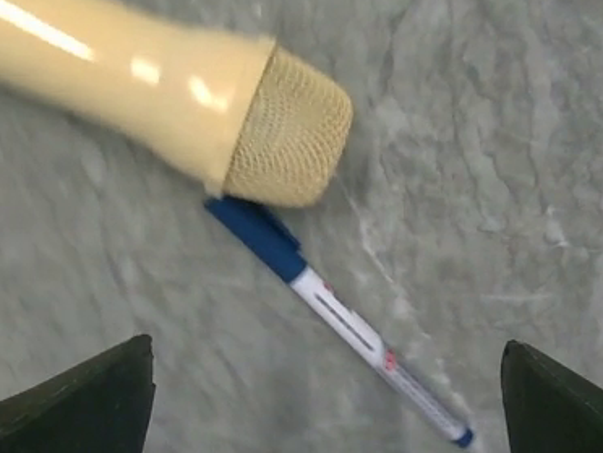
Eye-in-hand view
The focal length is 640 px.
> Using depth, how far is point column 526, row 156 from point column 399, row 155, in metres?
Around 0.048 metres.
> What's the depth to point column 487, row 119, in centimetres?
Around 23.0 centimetres.
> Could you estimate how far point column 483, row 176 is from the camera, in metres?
Around 0.234 metres.
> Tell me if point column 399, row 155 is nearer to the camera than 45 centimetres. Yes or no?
Yes.
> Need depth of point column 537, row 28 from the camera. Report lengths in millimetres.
Around 224 millimetres.
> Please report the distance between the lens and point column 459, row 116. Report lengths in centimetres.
Around 22.9 centimetres.
